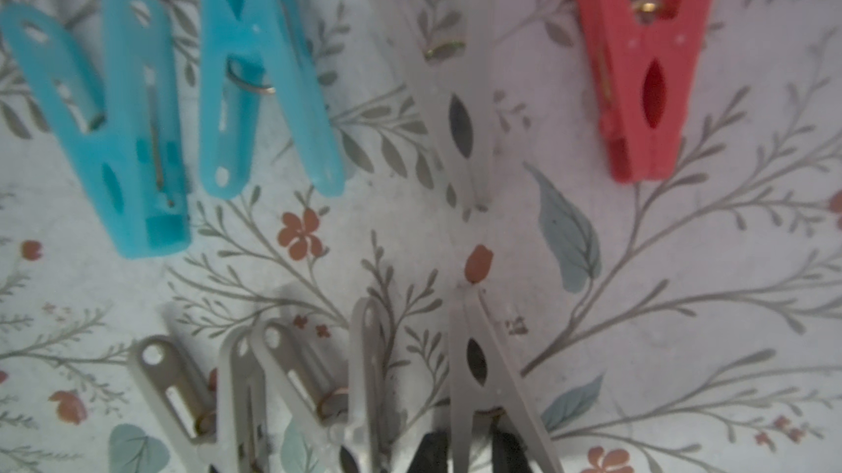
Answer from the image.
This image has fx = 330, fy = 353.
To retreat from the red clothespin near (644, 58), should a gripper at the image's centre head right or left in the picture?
left
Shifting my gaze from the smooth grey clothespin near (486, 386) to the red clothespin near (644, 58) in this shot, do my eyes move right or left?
right
